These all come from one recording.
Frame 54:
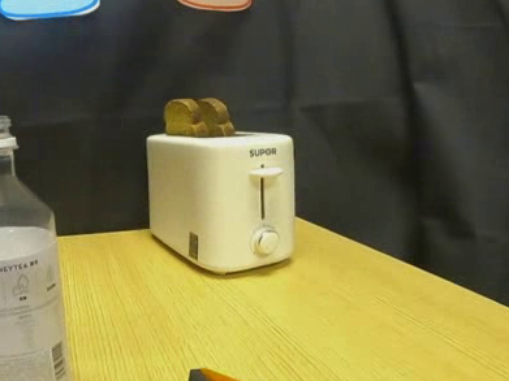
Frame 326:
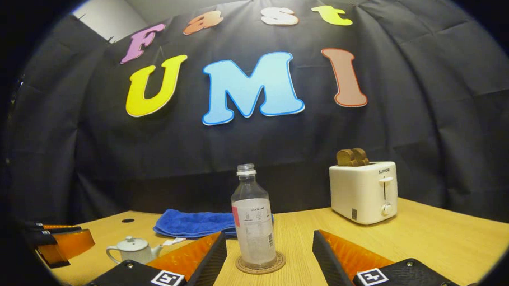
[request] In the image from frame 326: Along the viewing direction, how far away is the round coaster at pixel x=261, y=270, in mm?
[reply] The round coaster at pixel x=261, y=270 sits about 212 mm away.
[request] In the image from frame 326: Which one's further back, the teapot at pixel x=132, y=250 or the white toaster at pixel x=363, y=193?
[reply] I'd go with the white toaster.
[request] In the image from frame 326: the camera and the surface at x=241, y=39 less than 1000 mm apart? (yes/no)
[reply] Yes
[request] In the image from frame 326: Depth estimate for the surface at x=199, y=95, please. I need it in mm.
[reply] Estimated at 661 mm.
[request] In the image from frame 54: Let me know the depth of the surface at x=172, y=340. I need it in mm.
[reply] It's about 297 mm away.
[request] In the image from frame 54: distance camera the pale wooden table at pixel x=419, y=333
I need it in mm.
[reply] The camera is 318 mm from the pale wooden table at pixel x=419, y=333.
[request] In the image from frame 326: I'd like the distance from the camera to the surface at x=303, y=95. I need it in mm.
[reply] I'd estimate 607 mm.
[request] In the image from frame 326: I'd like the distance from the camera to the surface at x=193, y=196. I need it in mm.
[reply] Close to 605 mm.
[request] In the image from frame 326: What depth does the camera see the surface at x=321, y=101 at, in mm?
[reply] It's roughly 595 mm from the lens.
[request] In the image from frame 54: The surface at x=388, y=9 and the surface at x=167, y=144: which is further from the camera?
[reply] The surface at x=388, y=9, it's more distant.
